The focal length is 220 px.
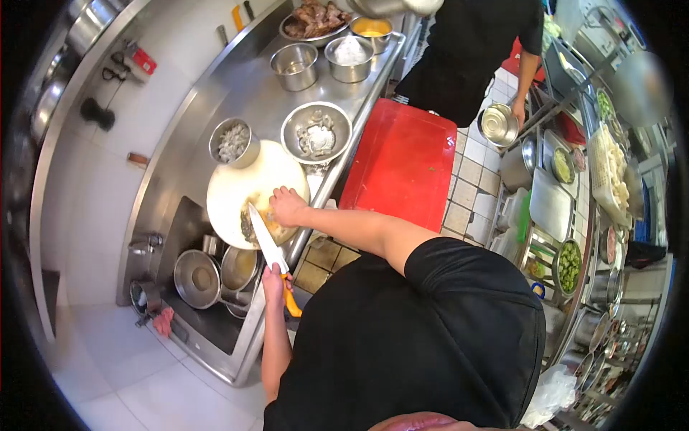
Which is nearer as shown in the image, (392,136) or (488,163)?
(392,136)

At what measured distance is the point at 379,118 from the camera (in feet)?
3.45

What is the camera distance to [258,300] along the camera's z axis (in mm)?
715

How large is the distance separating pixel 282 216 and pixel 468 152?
1593mm

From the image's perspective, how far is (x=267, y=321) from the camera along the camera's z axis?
0.48 meters

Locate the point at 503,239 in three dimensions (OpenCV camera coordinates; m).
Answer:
(0.986, 0.222, 1.115)

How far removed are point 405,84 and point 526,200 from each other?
41.03 inches

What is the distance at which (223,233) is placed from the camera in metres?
0.65

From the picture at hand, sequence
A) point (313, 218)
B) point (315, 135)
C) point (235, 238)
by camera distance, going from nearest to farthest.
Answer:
point (313, 218) < point (235, 238) < point (315, 135)

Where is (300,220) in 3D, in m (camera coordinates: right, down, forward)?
(-0.109, 0.040, 0.535)

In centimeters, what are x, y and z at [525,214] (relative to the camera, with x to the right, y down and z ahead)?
(112.2, 6.8, 103.6)

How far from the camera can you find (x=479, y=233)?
1.43m

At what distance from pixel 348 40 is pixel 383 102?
43.6 cm

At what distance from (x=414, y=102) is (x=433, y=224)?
0.69 meters

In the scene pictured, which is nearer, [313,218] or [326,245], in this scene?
[313,218]

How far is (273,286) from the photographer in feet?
1.73

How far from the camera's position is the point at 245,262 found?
913 mm

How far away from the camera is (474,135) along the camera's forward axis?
1.56 metres

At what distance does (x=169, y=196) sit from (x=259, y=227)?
0.55 meters

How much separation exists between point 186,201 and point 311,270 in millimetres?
951

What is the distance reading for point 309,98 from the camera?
0.90 m

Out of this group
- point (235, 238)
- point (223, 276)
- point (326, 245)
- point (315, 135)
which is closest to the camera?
point (235, 238)

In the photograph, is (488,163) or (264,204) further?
(488,163)
